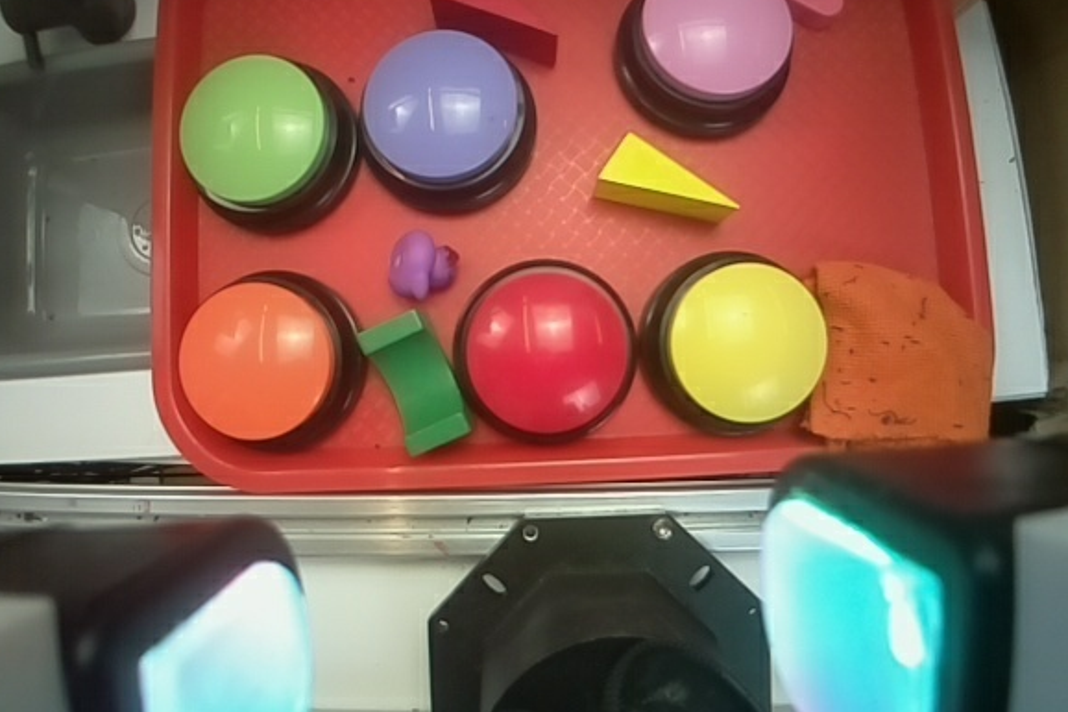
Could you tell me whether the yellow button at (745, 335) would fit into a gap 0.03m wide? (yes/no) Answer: No.
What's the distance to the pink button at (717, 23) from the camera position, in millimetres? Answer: Around 271mm.
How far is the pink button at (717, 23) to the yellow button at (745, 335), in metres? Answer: Just about 0.143m.
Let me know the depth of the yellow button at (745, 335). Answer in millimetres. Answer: It's about 260mm away.
